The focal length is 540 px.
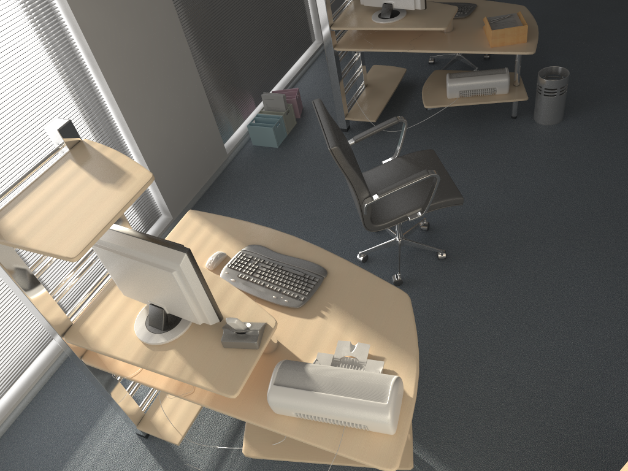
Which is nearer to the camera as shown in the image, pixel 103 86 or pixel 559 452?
pixel 559 452

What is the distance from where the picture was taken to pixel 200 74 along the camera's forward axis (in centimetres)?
413

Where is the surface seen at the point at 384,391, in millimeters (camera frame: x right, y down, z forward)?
(229, 504, 1756)

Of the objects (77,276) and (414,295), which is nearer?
(77,276)

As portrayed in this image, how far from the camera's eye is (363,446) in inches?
70.7

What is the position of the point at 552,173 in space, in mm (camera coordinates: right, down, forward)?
(1612, -420, 3671)

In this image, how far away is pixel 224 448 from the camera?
267 centimetres

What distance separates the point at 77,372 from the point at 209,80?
234 cm

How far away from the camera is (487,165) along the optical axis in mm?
3852

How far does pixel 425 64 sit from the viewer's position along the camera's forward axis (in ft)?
16.6

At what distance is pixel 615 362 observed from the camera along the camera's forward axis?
2.62 m

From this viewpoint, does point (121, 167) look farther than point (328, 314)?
No

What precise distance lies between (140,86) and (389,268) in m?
1.97

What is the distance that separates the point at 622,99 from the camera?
4.12 metres

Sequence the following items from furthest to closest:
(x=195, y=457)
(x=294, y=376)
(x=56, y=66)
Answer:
(x=56, y=66) > (x=195, y=457) > (x=294, y=376)

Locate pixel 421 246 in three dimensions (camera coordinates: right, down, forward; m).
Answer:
(0.65, 0.06, 3.29)

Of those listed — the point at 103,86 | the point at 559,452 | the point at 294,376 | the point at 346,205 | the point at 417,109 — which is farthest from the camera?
the point at 417,109

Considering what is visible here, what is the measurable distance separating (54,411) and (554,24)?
5224 millimetres

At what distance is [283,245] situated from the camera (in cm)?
257

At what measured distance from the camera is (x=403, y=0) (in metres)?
3.70

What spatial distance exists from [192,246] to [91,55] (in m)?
1.37

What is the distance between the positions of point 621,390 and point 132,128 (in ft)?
10.2

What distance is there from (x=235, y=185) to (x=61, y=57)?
1.56 metres
